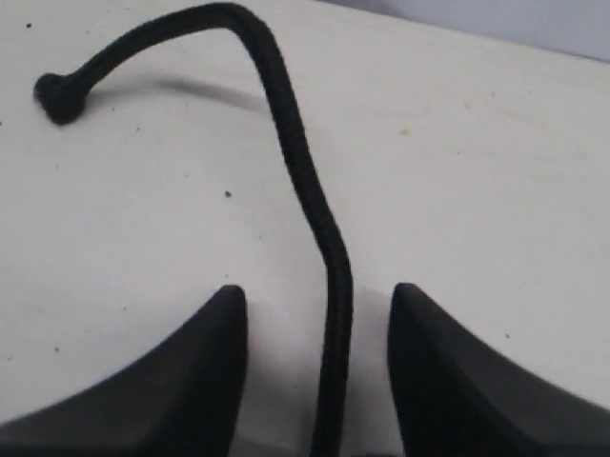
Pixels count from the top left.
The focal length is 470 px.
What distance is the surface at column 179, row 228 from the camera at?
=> The surface at column 179, row 228 sits about 5.6 inches away.
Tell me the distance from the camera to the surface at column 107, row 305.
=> Roughly 5.1 inches.
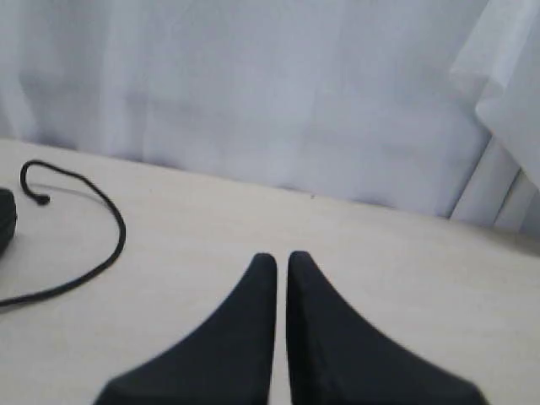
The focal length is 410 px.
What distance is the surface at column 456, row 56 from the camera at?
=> The surface at column 456, row 56 sits about 25.1 inches away.
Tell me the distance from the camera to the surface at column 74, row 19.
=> Roughly 24.5 inches.
